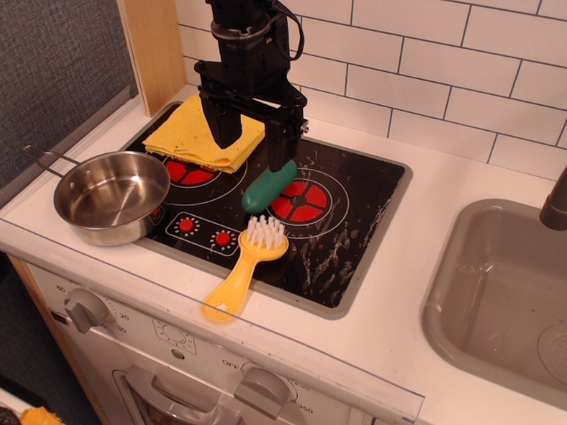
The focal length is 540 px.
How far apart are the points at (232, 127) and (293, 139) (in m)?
0.06
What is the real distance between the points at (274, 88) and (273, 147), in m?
0.04
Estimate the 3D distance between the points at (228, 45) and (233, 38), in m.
0.02
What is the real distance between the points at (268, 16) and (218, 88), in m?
0.07
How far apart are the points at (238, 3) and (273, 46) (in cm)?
4.6
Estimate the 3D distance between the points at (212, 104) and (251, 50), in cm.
6.8
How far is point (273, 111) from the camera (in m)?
0.40
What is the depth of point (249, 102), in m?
0.41
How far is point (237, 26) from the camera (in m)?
0.35
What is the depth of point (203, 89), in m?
0.42
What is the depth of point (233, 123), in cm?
44.4
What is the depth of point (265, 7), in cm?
34.8
